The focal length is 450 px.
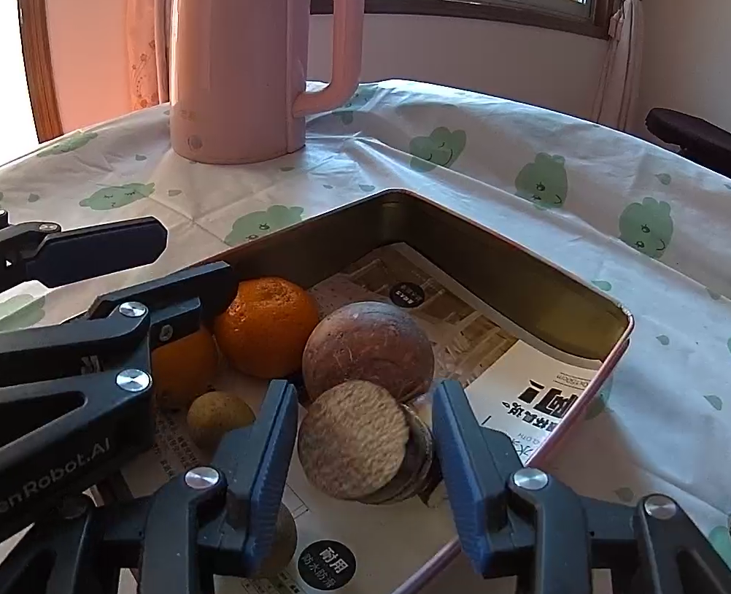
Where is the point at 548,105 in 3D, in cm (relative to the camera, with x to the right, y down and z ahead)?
(81.4, -83.9, 173.8)

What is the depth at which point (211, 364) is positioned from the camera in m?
0.180

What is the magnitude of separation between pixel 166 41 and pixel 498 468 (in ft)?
3.297

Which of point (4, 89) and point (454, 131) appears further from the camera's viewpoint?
point (4, 89)

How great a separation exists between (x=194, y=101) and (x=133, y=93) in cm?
66.9

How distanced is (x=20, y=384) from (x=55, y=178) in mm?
357

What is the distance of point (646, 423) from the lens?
0.175 meters

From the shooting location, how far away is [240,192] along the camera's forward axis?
0.335m

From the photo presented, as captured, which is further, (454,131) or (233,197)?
(454,131)

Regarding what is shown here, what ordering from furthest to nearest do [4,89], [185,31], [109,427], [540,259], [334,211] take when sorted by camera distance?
[4,89]
[185,31]
[334,211]
[540,259]
[109,427]

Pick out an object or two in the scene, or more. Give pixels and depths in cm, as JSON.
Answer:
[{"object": "pink kettle", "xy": [257, 47], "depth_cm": 32.9}, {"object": "metal tin", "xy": [605, 318], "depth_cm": 17.9}, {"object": "small yellowish fruit", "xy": [219, 417], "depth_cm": 15.2}, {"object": "brown round fruit", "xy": [368, 349], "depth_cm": 15.3}]

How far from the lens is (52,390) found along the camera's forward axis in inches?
2.82

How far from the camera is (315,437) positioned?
11.5cm

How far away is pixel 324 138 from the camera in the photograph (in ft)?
1.384

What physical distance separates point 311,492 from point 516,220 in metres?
0.240

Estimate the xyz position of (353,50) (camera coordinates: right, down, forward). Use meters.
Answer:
(-0.010, -0.208, 0.338)

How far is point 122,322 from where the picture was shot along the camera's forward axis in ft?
0.325

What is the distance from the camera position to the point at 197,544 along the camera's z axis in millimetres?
63
